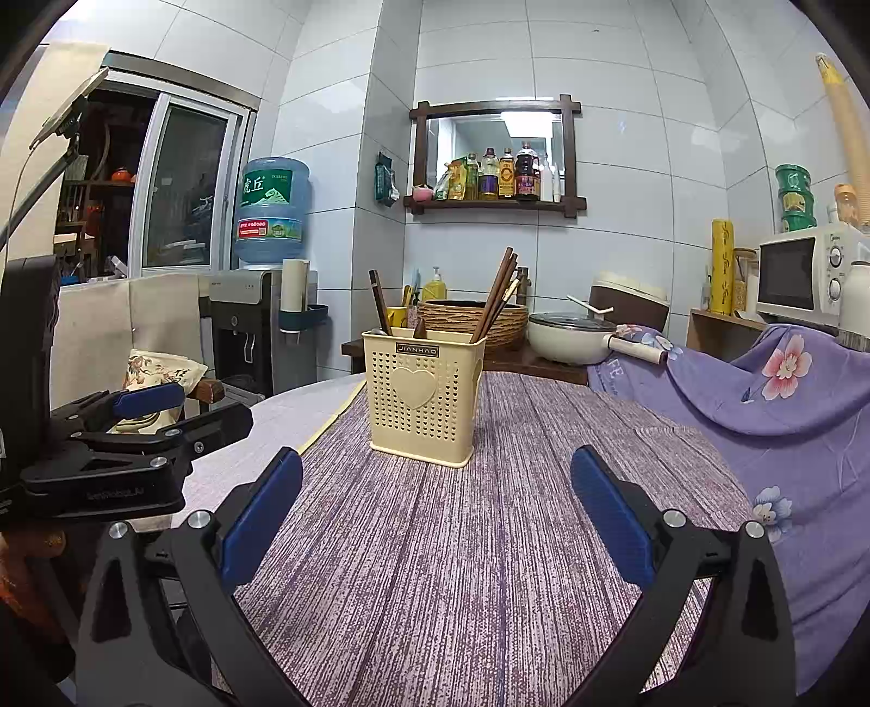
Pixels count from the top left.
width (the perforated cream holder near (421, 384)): 136mm
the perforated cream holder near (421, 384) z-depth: 385mm
